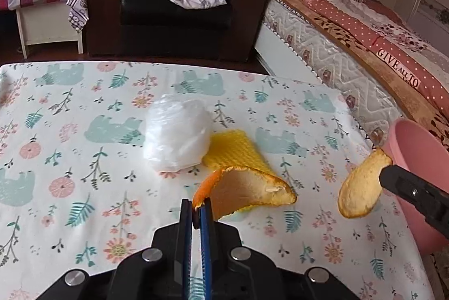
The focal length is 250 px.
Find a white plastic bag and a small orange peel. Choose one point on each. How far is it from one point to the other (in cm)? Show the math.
White plastic bag: pixel (178, 123), depth: about 19.3 cm
Small orange peel: pixel (233, 189), depth: about 14.1 cm
Gap in the image plane: about 5.5 cm
Depth gap = 19.3 - 14.1 = 5.2 cm
Straight-line distance = sqrt(gap in the image plane^2 + depth gap^2) = sqrt(5.5^2 + 5.2^2) = 7.6 cm
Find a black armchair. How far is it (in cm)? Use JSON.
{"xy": [133, 19], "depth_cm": 106.2}
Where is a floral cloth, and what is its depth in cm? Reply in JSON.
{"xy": [48, 187], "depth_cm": 18.4}
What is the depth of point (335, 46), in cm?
74.7
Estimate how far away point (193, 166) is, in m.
0.23
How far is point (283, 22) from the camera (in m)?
1.05
